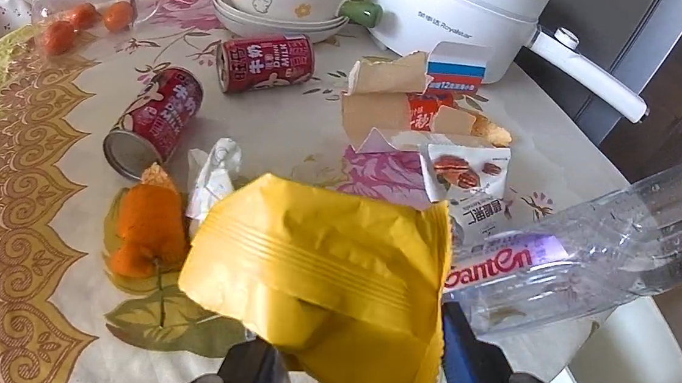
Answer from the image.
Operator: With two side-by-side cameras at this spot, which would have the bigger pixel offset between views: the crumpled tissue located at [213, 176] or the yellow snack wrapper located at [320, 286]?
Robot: the yellow snack wrapper
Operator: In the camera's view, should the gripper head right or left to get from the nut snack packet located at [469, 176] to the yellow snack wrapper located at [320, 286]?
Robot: left
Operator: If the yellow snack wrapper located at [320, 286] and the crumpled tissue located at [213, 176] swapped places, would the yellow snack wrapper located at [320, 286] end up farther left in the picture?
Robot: yes
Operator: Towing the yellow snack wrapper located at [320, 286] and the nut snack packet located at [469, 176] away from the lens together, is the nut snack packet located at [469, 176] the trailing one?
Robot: no
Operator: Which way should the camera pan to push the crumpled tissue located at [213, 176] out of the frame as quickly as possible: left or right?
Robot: right
